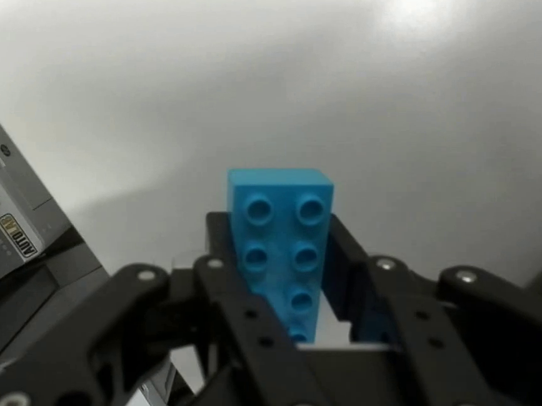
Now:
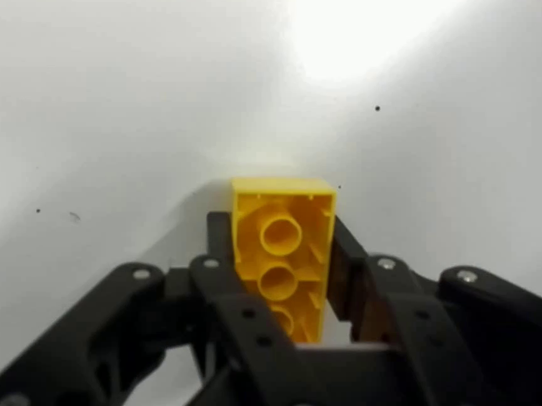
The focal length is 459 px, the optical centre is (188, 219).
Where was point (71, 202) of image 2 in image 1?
out of view
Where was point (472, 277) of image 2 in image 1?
on the gripper
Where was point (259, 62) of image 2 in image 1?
out of view
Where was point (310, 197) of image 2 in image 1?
moved
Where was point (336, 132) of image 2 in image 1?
out of view
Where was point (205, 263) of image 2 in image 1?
on the gripper
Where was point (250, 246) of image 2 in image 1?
moved
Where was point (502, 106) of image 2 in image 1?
out of view
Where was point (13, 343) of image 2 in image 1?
out of view
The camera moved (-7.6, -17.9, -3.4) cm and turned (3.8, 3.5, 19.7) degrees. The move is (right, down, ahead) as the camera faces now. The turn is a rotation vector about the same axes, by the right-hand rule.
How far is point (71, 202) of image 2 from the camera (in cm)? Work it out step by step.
Same point in image 1: out of view, so can't triangulate
Depth by eye ≈ 17.2 cm
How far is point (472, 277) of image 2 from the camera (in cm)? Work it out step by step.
Same point in image 1: it moves with the camera, so can't triangulate
Depth by eye ≈ 11.8 cm
